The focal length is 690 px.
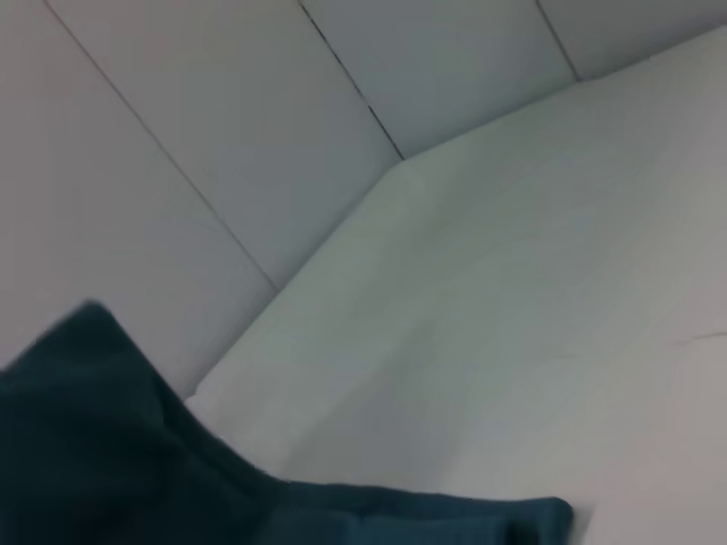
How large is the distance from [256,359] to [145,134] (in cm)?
35.6

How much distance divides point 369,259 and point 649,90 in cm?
40.3

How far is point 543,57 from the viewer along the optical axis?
1.019 meters

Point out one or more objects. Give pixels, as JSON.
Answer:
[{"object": "shirt", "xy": [102, 454]}]

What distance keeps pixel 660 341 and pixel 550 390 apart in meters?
0.079

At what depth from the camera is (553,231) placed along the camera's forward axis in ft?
2.212

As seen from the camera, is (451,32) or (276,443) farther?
(451,32)

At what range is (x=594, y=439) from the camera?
416 millimetres

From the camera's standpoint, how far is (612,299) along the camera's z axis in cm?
52.3

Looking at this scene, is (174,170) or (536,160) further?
(174,170)

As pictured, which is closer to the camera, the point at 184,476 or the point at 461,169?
the point at 184,476

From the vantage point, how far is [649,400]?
41.6cm

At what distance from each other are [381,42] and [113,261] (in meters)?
0.562

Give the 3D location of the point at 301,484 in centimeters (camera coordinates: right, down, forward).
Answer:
(-5.4, 16.6, 55.0)

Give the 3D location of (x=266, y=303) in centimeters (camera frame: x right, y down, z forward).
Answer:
(-16.2, 4.3, 107.2)

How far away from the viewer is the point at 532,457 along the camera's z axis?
436mm

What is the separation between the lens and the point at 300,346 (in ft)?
2.735

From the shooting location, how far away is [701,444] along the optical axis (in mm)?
368
